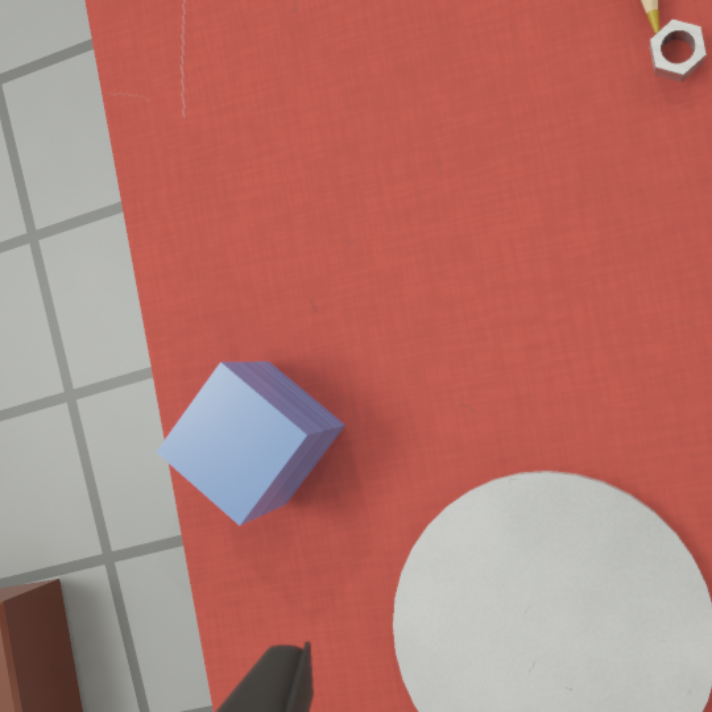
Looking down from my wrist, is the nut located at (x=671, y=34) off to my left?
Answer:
No
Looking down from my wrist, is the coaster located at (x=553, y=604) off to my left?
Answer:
No
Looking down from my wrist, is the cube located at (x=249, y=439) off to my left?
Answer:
Yes
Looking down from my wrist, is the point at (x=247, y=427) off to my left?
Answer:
Yes
